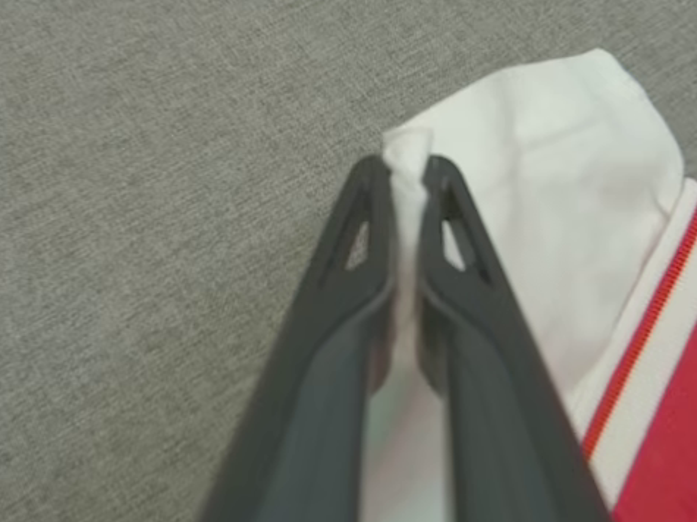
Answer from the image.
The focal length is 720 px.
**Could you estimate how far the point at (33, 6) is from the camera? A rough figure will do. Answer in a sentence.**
The camera is separated from the point at (33, 6) by 20 centimetres.

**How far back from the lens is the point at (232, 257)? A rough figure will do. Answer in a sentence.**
The distance between the lens and the point at (232, 257) is 17 centimetres.

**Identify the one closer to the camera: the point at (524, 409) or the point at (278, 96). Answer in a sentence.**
Of the point at (524, 409) and the point at (278, 96), the camera is closer to the point at (524, 409).

